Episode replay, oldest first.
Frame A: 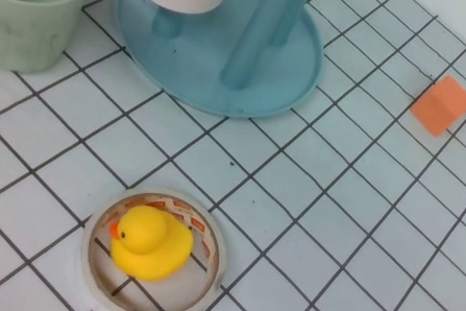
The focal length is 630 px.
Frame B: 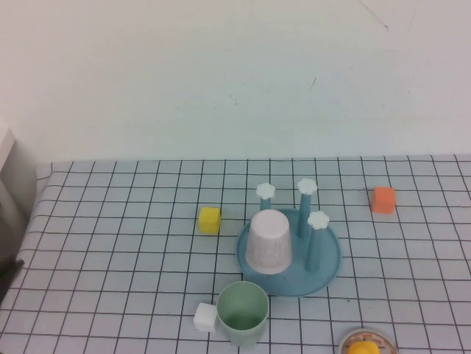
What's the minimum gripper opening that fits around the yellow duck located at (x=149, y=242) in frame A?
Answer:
The yellow duck located at (x=149, y=242) in frame A has a width of 45 millimetres.
